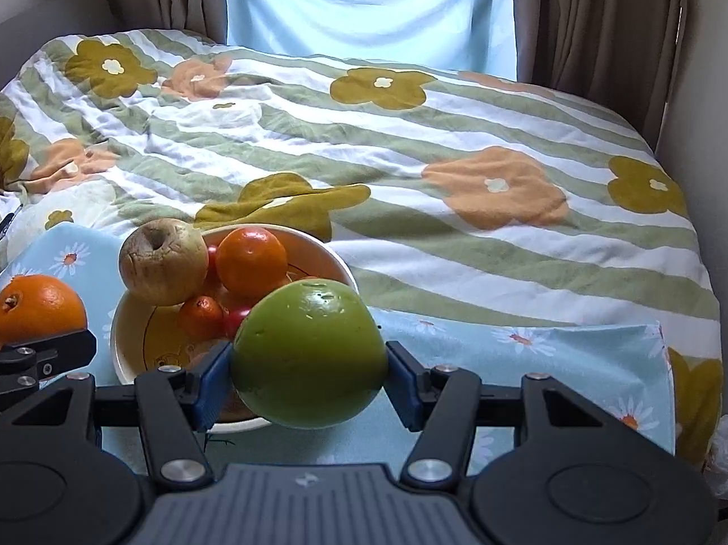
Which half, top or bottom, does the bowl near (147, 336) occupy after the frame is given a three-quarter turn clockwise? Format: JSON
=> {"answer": "bottom"}
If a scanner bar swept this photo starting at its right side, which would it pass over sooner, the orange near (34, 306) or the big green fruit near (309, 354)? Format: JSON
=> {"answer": "the big green fruit"}
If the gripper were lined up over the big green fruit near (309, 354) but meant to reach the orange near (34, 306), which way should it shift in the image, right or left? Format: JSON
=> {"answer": "left"}
